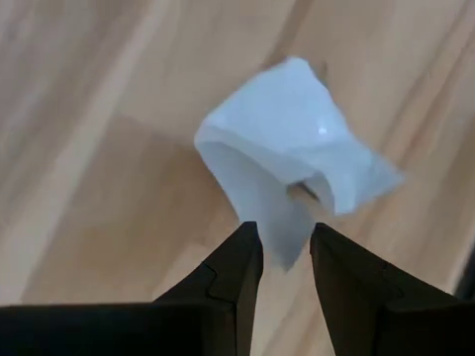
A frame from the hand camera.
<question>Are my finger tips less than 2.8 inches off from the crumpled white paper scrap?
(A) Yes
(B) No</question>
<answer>(A) Yes</answer>
